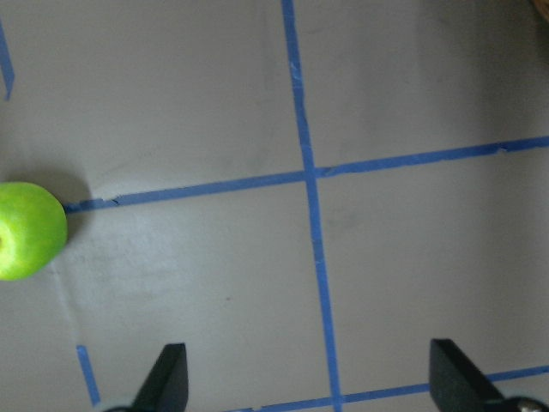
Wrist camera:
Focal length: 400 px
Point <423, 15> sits 0.33 meters from the camera.
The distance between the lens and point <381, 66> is 0.34 meters.
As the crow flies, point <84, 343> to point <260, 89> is 0.30 meters.
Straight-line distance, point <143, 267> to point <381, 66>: 0.28 meters.
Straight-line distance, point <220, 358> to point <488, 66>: 0.37 meters.
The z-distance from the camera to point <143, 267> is 0.38 meters.
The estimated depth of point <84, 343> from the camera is 0.39 meters.
